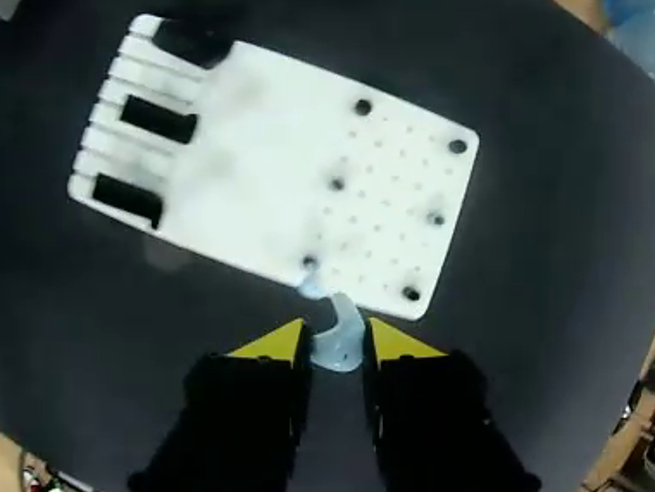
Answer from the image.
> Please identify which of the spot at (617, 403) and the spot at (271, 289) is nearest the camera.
spot at (271, 289)
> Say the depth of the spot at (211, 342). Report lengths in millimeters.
269
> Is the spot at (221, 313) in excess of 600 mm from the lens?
nope
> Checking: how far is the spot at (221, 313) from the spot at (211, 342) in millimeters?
27
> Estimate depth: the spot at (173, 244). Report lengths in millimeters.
256
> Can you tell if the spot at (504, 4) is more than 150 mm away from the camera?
yep
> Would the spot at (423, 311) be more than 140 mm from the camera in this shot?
yep
